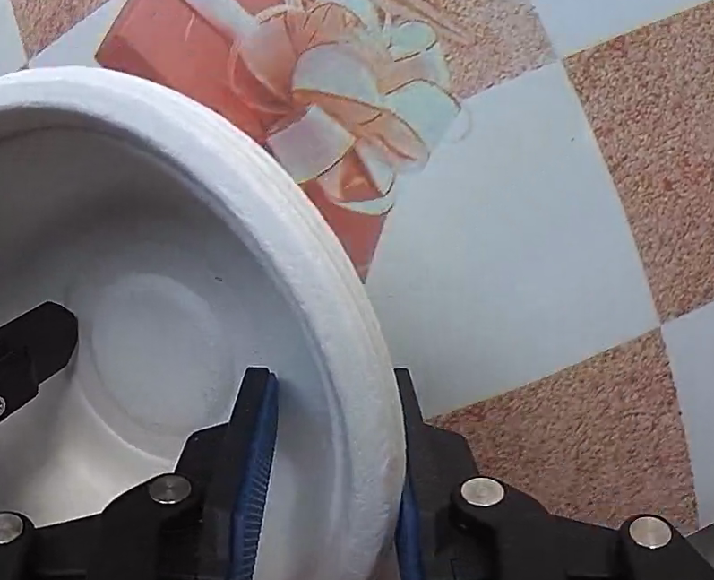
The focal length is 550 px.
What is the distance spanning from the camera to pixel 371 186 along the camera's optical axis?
127 millimetres

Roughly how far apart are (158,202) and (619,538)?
11.3cm

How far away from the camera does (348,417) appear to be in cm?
8.8

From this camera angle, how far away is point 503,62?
11.6 centimetres

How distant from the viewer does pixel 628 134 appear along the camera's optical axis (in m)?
0.115

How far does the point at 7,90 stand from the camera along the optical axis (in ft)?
0.279

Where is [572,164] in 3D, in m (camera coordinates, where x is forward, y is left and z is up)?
(0.118, -0.050, 0.028)

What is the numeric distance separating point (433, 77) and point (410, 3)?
1.9 cm

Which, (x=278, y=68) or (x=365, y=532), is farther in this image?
(x=278, y=68)

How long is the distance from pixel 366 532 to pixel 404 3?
0.371ft

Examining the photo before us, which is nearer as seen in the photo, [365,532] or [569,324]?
[365,532]

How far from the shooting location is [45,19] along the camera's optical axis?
13.2cm

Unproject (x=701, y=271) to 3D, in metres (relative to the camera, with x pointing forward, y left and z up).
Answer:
(0.119, -0.086, 0.003)

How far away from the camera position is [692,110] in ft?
0.365

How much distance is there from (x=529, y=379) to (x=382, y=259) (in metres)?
0.047

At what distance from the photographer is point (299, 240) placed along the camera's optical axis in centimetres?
8.5

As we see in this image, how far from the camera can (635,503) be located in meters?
0.133

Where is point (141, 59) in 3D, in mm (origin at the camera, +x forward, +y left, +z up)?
(130, 57, 60)

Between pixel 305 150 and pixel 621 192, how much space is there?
76 millimetres

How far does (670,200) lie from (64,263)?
5.83 inches
